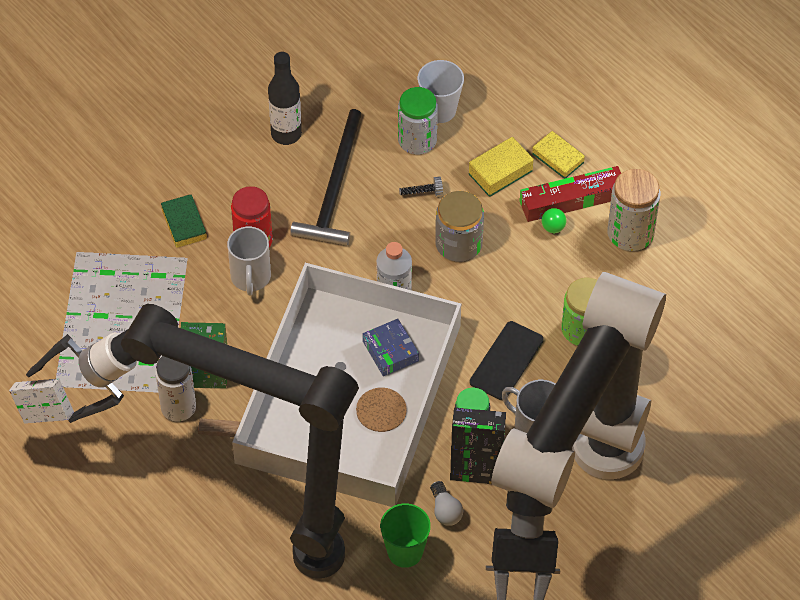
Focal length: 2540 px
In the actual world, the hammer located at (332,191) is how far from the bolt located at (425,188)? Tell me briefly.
Somewhere around 0.18 m.
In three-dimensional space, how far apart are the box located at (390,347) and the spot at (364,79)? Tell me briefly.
About 0.65 m apart.
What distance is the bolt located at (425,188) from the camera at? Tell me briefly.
Its depth is about 4.83 m.
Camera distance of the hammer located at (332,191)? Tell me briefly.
4.82 m or so.
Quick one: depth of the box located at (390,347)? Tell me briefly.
Somewhere near 4.62 m.
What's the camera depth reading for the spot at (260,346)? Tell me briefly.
4.66 m from the camera.
